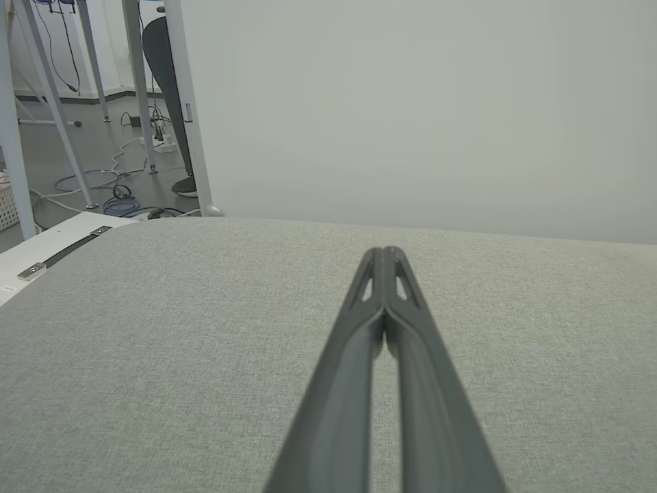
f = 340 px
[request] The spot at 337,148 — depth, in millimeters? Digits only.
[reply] 652
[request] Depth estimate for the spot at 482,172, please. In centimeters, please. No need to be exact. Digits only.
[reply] 63
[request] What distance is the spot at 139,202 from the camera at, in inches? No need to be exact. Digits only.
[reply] 53
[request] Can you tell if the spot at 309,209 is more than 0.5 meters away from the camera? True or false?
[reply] True
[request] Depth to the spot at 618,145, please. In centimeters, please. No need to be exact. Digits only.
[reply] 55
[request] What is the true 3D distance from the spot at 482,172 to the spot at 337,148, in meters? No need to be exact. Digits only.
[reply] 0.29
